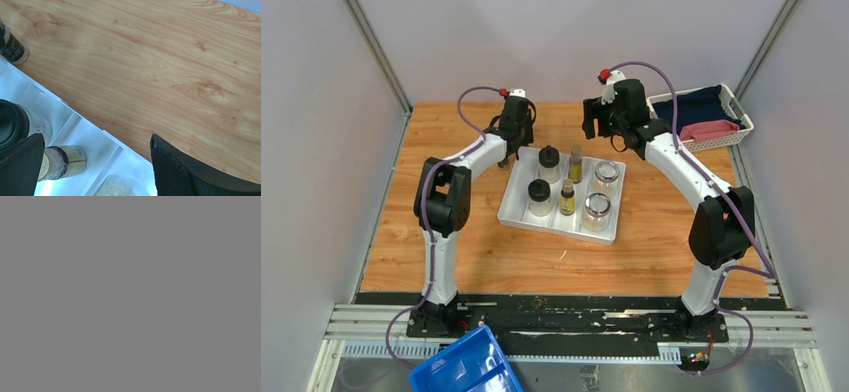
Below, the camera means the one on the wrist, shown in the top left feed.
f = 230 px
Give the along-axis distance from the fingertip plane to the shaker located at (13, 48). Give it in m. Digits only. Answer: 0.218
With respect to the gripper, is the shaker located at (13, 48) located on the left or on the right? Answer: left
